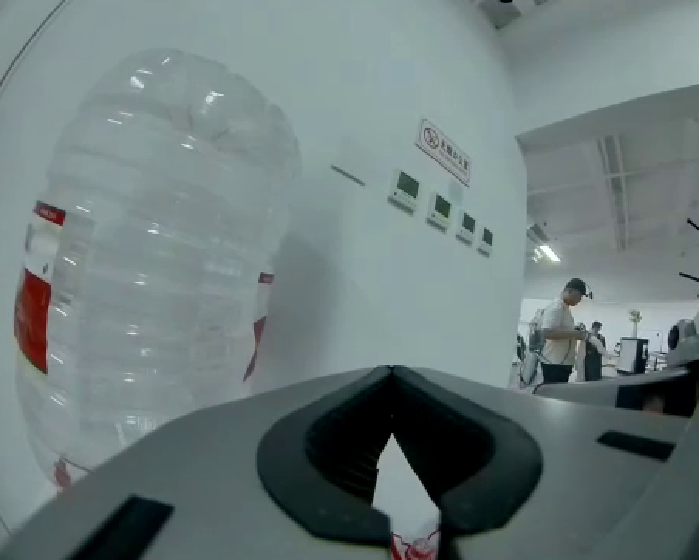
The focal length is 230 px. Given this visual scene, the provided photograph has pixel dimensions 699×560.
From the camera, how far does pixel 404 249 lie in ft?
1.767

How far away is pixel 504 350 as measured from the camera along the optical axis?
0.801m

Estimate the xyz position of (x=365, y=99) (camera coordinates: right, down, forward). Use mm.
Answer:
(25, -434, 468)

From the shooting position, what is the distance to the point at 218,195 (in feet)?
0.532

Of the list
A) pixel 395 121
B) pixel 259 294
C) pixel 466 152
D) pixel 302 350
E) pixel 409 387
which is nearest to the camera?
pixel 409 387

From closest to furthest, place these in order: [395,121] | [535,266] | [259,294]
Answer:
[259,294] → [395,121] → [535,266]

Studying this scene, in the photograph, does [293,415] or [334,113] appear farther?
[334,113]

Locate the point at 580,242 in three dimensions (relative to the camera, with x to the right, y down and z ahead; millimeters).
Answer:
(4863, -704, 3435)

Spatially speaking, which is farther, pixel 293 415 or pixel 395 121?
pixel 395 121

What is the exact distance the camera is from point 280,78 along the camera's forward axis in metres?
0.374

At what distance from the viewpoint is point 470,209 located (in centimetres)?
66.2

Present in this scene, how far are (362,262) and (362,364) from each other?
221 mm

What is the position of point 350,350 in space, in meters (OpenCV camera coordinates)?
(-0.001, 0.147, 0.482)

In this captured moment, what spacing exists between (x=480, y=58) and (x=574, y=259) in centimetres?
578.0

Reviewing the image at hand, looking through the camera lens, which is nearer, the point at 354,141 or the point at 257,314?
the point at 257,314

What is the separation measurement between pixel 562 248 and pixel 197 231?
6.145 m

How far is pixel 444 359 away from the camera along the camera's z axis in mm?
620

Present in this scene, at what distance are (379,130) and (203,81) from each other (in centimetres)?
45.7

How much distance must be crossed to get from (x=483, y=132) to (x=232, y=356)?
103.5cm

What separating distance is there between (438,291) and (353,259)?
0.271 m

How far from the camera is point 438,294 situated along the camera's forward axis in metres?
0.598

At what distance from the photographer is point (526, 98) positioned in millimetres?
836

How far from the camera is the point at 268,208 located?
0.656 ft
